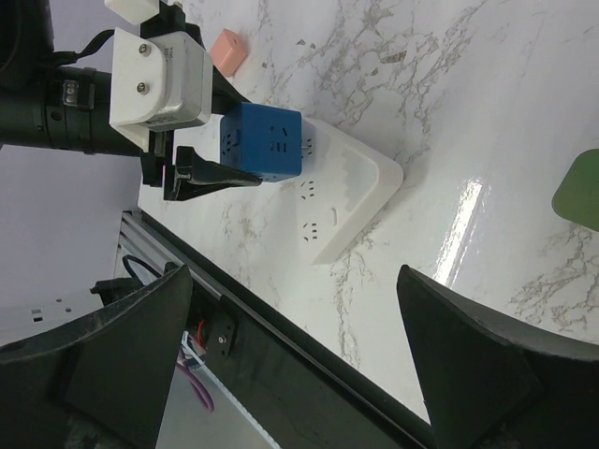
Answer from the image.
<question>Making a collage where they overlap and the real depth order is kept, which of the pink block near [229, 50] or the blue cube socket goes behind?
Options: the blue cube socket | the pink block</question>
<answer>the pink block</answer>
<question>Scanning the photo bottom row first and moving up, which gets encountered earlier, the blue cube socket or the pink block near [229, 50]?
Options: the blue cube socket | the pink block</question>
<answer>the blue cube socket</answer>
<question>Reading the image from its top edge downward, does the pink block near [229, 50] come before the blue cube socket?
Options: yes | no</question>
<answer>yes</answer>
